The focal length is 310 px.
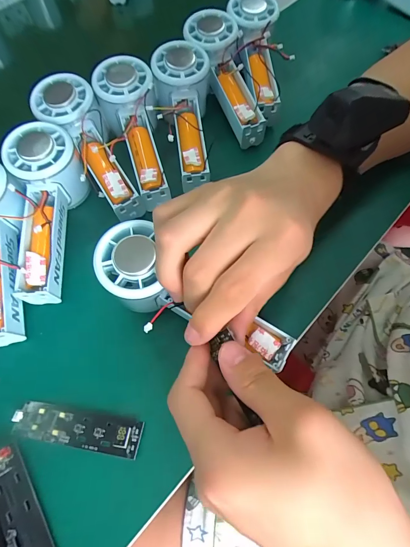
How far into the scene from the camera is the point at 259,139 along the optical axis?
32.4cm

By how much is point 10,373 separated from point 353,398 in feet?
1.088

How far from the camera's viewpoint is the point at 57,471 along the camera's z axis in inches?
8.15

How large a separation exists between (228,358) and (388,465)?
26.7 centimetres

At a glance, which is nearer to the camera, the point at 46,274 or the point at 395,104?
the point at 395,104

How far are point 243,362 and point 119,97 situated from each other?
0.857 ft

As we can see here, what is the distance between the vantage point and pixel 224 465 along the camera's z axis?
0.131m

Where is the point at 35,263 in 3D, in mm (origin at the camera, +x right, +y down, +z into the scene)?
(-134, -8, 243)

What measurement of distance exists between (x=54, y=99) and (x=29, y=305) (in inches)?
7.96

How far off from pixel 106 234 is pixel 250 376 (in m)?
0.134

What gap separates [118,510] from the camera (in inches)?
7.81

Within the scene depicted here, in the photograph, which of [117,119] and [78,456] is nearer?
[78,456]

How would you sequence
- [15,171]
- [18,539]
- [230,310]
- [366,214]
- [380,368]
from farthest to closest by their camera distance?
[380,368], [366,214], [15,171], [18,539], [230,310]

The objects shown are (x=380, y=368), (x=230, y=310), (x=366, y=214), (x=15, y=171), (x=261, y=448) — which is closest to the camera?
(x=261, y=448)

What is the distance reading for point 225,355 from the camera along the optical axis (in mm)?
172

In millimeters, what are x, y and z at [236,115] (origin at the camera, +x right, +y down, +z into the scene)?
(31, -157, 305)

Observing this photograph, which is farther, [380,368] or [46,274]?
[380,368]

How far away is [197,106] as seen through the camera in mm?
309

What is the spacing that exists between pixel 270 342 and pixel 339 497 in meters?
0.100

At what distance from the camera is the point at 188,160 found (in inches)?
11.21

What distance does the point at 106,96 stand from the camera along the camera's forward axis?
0.285m

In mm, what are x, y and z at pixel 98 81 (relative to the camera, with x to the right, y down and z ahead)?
(-100, -181, 290)

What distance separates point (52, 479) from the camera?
0.206m
